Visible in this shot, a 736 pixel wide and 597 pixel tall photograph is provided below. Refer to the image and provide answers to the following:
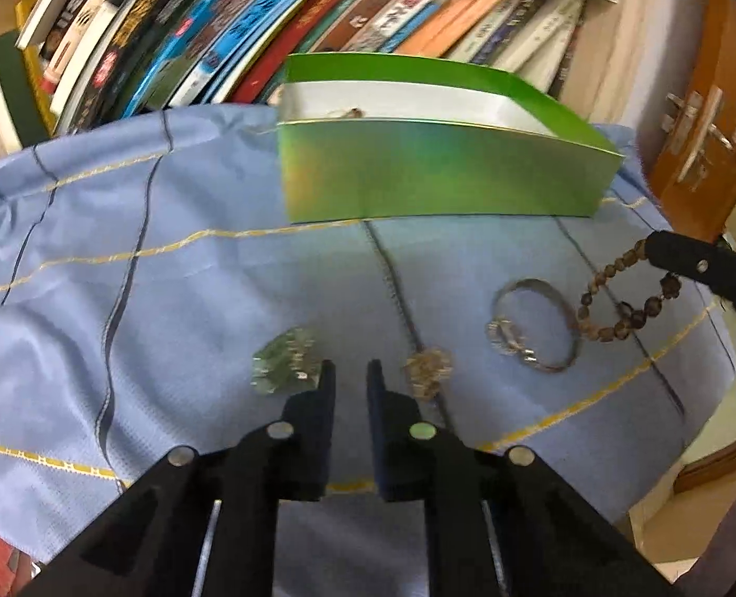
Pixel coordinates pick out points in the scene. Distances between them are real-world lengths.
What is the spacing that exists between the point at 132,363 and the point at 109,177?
0.759 ft

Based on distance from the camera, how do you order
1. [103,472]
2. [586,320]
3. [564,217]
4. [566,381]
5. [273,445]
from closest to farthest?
1. [273,445]
2. [103,472]
3. [566,381]
4. [586,320]
5. [564,217]

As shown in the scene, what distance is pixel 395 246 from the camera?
0.651 ft

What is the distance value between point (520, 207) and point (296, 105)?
10.08 inches

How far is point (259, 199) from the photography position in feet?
0.71

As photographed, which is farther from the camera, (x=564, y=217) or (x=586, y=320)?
(x=564, y=217)

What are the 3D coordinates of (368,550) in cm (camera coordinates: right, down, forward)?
(0.2, 10.2, 10.1)

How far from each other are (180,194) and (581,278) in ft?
1.03

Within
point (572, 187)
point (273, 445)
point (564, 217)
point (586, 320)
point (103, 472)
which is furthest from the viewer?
point (564, 217)

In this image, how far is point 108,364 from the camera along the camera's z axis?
128 mm

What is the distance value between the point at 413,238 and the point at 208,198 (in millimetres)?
154

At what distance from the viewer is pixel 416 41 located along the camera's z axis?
0.28m

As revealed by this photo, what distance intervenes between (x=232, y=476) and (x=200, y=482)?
1.4 cm

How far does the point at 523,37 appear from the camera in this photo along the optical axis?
0.26 metres

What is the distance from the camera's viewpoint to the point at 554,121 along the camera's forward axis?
0.26 meters

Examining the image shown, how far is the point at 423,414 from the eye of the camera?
5.57 inches

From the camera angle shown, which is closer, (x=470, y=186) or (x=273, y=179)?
(x=470, y=186)

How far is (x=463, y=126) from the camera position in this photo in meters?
0.16

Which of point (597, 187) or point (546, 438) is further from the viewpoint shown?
point (597, 187)

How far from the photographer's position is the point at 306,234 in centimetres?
19.9

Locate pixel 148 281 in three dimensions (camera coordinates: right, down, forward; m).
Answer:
(-0.137, -0.010, 0.168)

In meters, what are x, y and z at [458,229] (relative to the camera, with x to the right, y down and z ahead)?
(0.063, -0.047, 0.214)

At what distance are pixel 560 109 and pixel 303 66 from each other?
0.28 metres
